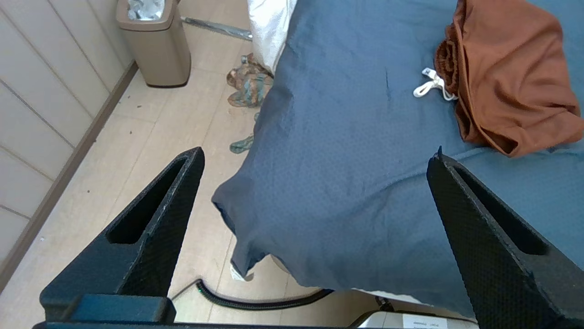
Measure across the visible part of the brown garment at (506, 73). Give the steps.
Physical size ~ 19.4 cm
Endpoints: (446, 88), (564, 59)
Size in the image = sqrt((564 - 446)**2 + (88 - 59)**2) = 122 px
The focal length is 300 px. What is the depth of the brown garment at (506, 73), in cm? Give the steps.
Depth = focal length * physical size / size in the image = 300 * 19.4 / 122 = 47.7 cm
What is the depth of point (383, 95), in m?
0.461
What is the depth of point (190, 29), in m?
1.162
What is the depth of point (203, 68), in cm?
109.7
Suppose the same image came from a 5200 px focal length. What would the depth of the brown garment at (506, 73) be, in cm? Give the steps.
Depth = focal length * physical size / size in the image = 5200 * 19.4 / 122 = 826.9 cm
